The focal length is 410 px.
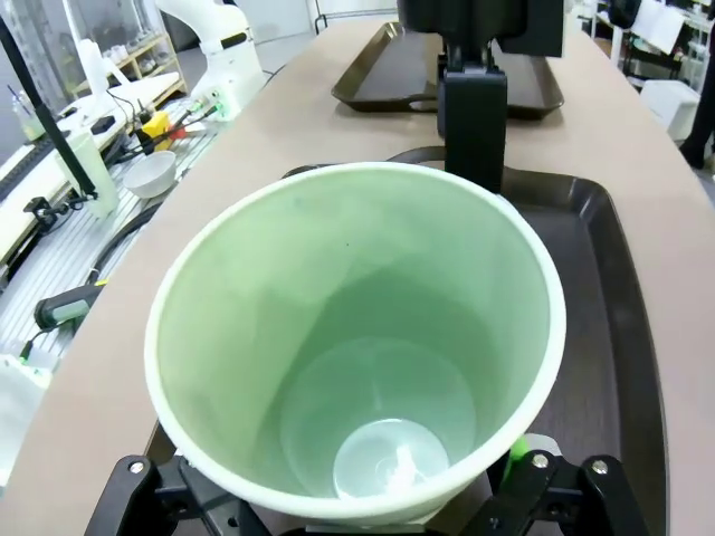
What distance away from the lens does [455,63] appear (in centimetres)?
17.5

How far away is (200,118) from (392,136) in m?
0.56

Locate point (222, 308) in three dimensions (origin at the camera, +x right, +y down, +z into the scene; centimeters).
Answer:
(-4.3, 1.0, 12.1)

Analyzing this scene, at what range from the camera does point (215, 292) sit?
0.12m

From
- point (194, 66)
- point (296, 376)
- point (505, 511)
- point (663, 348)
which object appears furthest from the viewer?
point (194, 66)

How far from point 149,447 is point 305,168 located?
0.26 m

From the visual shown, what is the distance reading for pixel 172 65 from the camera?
2.90 metres

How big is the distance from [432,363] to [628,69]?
3.12 meters

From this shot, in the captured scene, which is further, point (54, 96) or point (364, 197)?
point (54, 96)

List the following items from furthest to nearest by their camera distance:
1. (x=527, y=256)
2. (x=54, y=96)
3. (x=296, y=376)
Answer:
(x=54, y=96) → (x=296, y=376) → (x=527, y=256)

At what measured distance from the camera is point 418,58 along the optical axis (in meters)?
0.57

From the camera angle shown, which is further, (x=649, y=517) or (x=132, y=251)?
(x=132, y=251)

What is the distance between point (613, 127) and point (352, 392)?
43.0cm

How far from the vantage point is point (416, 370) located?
0.17 m

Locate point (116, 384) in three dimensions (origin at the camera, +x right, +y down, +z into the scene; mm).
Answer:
(-186, 81, 261)

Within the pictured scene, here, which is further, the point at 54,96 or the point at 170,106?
the point at 54,96

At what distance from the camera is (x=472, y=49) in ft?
0.55

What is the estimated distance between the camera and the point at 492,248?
0.375ft

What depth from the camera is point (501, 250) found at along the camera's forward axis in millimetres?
111

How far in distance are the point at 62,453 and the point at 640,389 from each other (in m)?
0.39

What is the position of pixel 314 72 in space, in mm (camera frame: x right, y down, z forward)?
(-77, -330, 593)

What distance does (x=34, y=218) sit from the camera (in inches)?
26.08

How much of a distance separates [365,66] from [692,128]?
2.19 m
